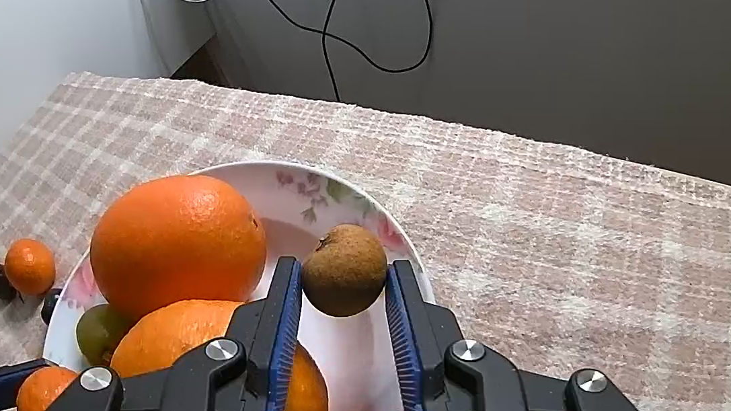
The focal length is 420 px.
To slide the small orange fruit at (x=27, y=262) away from the brown kiwi-like fruit at (x=345, y=268), which way do I push it, right or left, from the camera's view?
Options: right | left
left
True or false: from the camera, it is false that the small orange fruit at (x=27, y=262) is left of the brown kiwi-like fruit at (x=345, y=268)?
Options: false | true
false
If this photo were converted to a disparity image with closer points shown lighter, which would be darker, the small orange fruit at (x=27, y=262) or the brown kiwi-like fruit at (x=345, y=268)?
Options: the small orange fruit | the brown kiwi-like fruit
the small orange fruit
